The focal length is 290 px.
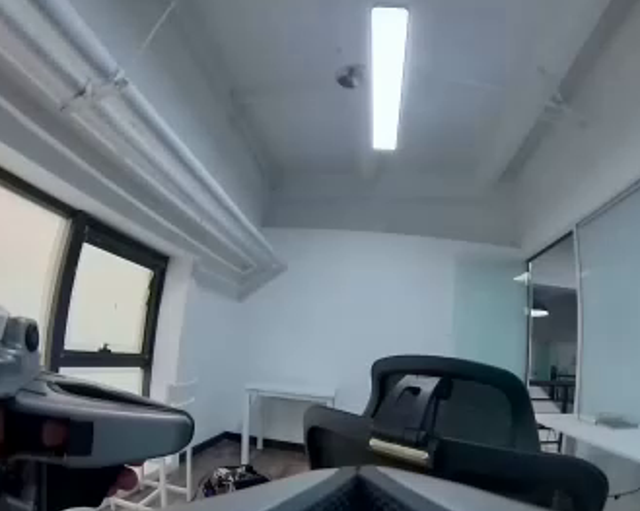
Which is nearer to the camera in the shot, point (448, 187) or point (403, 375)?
point (403, 375)

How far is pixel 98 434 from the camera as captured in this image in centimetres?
9.3

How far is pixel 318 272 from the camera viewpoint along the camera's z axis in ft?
10.395

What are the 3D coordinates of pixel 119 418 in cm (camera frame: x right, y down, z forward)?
(-9.0, 6.5, 10.2)

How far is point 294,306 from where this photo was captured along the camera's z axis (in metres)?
3.087

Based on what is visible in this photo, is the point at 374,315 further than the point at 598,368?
Yes

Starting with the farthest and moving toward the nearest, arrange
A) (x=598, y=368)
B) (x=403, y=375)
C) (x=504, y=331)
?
1. (x=504, y=331)
2. (x=598, y=368)
3. (x=403, y=375)

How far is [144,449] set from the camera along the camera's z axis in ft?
0.334

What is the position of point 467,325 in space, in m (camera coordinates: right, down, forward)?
(1.462, 0.647, 2.609)

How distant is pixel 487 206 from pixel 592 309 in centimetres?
176.8

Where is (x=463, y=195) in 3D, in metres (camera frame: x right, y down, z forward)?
(1.627, -0.751, 3.204)

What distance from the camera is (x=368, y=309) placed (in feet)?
9.517

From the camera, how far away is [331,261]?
3187mm

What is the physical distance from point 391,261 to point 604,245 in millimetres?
1937

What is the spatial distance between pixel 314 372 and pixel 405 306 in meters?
1.153

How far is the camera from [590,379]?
1.443m

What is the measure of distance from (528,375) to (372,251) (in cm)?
207.4

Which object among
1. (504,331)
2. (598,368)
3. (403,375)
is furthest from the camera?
(504,331)

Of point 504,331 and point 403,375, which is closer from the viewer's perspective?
point 403,375

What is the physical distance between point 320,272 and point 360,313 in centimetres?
63.2

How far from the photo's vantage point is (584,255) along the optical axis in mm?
1775

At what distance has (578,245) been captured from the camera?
185.5cm

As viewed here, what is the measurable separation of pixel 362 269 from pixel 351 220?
60.0 centimetres
